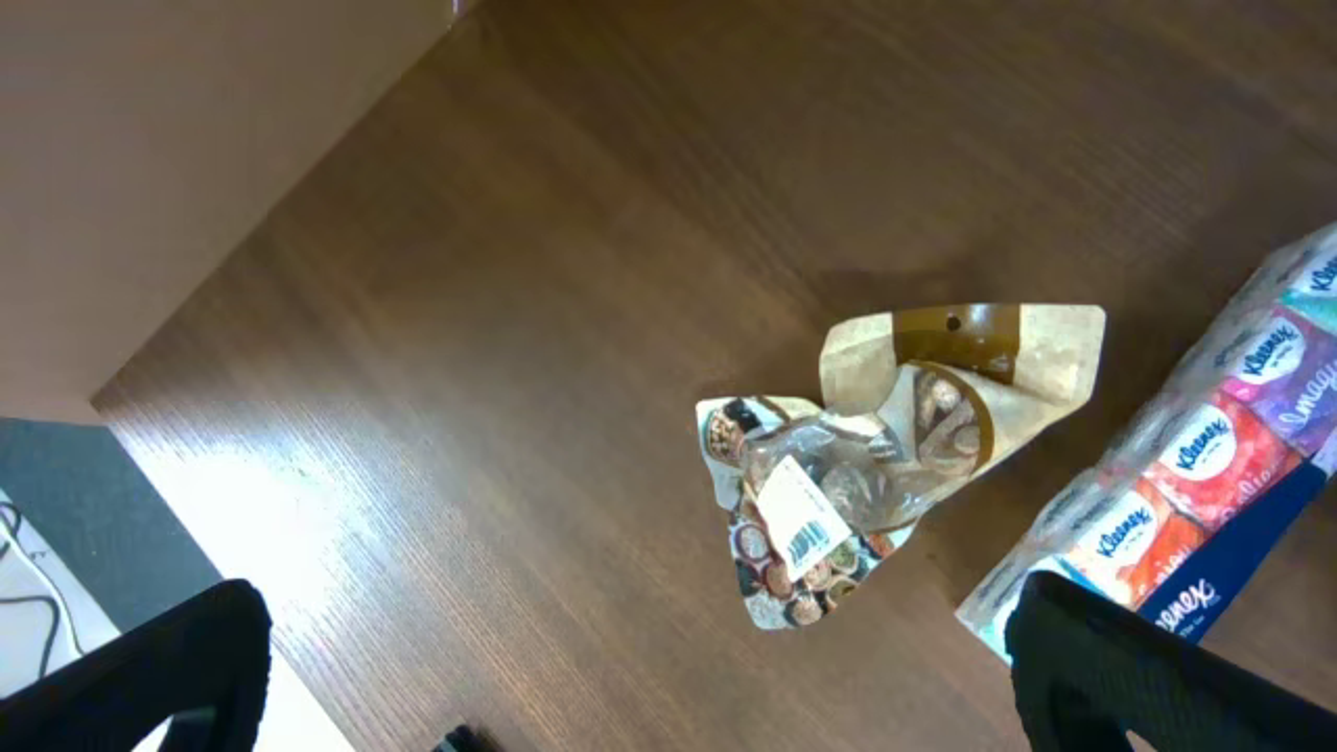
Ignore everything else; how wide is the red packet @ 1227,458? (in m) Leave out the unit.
0.055
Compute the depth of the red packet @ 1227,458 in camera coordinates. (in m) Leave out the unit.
0.310
